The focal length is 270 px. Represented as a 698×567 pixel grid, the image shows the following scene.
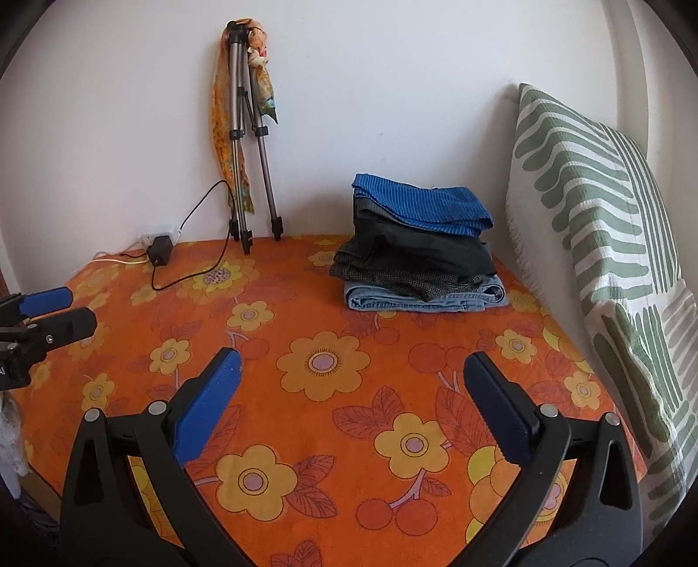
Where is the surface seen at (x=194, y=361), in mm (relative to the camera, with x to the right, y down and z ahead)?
(-195, 106, 282)

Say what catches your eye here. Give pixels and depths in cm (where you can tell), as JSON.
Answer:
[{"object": "bed", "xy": [332, 436], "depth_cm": 21.5}, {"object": "green-striped pillow", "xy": [611, 227]}]

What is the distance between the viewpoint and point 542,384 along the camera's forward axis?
0.805 ft

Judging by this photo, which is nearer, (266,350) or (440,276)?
(266,350)

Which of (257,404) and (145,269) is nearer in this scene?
(257,404)

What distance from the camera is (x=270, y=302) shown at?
39.2 cm

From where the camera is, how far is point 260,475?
17.4cm

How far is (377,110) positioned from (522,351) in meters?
0.52

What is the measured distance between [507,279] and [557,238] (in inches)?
5.26

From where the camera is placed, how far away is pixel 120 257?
0.56m

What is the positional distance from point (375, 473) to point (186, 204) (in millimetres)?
663

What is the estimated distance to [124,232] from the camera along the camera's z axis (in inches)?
22.46

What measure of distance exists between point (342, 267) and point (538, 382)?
12.16 inches

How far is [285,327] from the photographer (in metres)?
0.35

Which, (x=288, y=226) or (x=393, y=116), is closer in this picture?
(x=393, y=116)

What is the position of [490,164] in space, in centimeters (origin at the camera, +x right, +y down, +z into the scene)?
(33.3, -26.7, 54.0)

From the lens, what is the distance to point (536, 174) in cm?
42.1

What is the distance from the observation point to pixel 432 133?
0.51m
